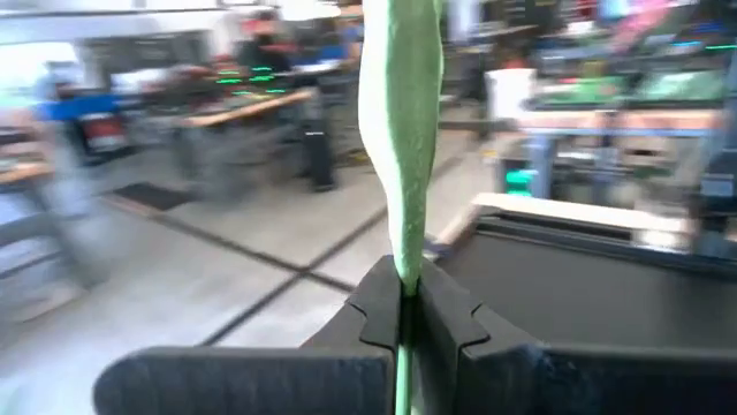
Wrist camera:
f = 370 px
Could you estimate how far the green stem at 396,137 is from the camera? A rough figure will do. 8 centimetres
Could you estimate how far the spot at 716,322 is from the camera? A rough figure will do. 47 centimetres
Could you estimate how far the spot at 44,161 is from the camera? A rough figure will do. 243 centimetres
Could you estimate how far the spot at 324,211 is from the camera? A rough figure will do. 326 centimetres
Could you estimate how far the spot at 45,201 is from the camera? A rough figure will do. 256 centimetres
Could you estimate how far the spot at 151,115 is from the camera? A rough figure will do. 384 centimetres
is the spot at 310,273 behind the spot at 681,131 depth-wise Yes
